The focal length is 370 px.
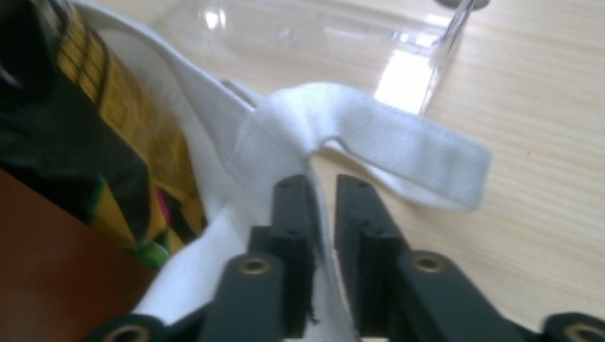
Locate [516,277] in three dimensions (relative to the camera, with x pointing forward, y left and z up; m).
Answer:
(0.187, -0.107, -0.053)

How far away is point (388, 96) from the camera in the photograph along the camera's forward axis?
26.8 cm

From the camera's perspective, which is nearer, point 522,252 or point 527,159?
point 522,252

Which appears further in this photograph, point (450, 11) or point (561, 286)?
point (450, 11)

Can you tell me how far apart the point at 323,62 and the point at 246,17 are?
0.094m

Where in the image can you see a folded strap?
(387,142)

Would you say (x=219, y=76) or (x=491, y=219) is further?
(x=219, y=76)

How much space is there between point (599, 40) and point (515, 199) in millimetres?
184

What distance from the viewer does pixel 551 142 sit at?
24.0 centimetres

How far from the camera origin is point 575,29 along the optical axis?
1.020 feet

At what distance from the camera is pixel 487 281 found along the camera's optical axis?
18.6 cm

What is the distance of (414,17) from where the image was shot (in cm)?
32.8

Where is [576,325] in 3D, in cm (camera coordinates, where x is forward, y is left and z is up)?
(5.6, -4.1, -2.3)

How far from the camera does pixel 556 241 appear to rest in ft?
0.652

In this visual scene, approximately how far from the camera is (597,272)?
0.618 ft

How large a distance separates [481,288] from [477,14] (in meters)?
0.249

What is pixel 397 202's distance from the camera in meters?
0.216

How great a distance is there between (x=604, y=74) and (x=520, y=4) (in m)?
0.100
